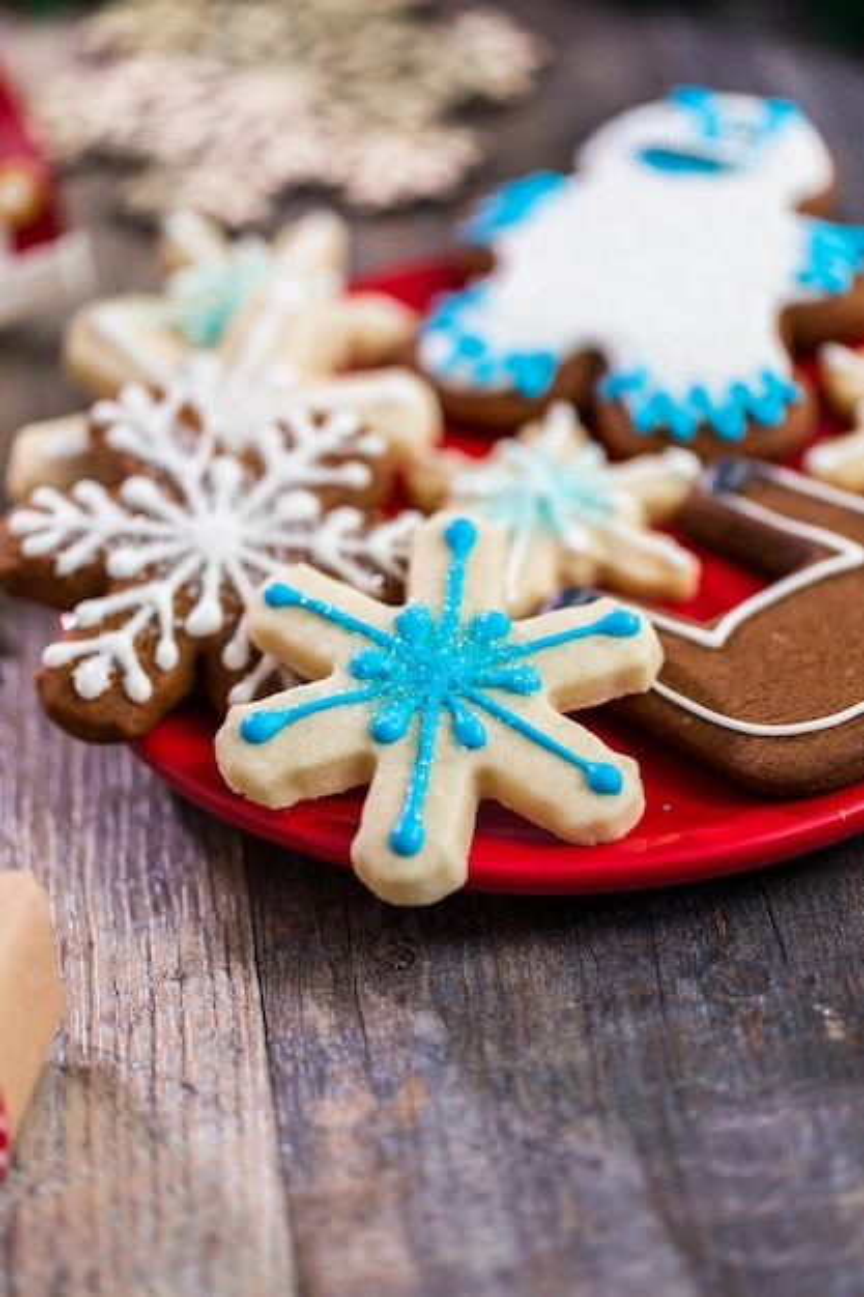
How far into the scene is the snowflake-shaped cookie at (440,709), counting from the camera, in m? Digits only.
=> 0.509
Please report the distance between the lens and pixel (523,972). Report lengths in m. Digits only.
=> 0.509
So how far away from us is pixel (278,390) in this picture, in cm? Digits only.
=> 60.0
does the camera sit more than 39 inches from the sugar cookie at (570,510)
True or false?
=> false
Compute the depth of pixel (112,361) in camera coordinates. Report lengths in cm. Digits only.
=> 62.9
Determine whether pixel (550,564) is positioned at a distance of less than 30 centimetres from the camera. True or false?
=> false
